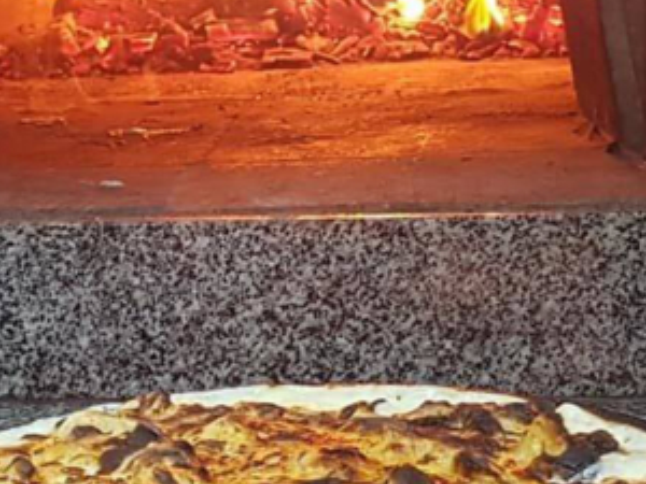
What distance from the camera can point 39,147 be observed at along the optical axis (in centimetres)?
255

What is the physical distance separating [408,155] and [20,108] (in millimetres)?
735

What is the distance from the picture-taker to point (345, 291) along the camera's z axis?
6.97 ft

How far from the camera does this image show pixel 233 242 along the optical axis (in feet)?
6.95

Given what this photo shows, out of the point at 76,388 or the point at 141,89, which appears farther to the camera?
the point at 141,89

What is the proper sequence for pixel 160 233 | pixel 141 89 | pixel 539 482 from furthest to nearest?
pixel 141 89
pixel 160 233
pixel 539 482

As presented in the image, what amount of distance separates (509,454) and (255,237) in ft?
3.06

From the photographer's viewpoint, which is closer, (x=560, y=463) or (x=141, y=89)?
(x=560, y=463)

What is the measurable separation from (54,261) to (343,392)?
0.85 meters

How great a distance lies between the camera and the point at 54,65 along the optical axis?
3157mm

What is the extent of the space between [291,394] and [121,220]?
0.80m

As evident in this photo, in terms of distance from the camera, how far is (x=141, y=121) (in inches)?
107

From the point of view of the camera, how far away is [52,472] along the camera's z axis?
121cm

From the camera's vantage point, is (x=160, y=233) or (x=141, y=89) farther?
(x=141, y=89)

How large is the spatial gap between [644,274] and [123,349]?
595 mm

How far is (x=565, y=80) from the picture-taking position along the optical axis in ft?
9.68

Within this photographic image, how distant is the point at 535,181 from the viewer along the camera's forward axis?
7.31 ft

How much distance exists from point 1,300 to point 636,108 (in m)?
0.82

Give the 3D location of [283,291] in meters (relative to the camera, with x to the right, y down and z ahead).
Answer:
(-0.05, 0.06, 2.13)

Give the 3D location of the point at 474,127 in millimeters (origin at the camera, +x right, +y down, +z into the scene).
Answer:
(207, -156, 2577)

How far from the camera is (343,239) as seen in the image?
6.93 feet

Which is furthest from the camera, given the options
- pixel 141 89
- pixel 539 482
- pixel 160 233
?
pixel 141 89

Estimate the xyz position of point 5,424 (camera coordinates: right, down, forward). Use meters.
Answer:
(-0.35, 0.20, 2.05)
